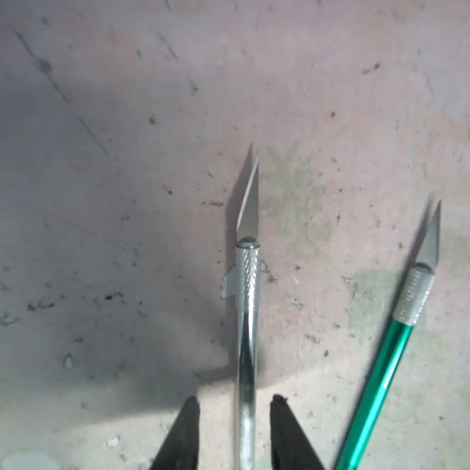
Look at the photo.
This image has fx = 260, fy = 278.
Once the photo is flipped left to right, which side of the frame holds the bare-bladed green knife at [392, 357], right or left?
=> Left.
Would moving the bare-bladed green knife at [392, 357] a bit to the left, as the camera sees it, bring it sideways closer to the silver carving knife at [247, 326]?
=> Yes.
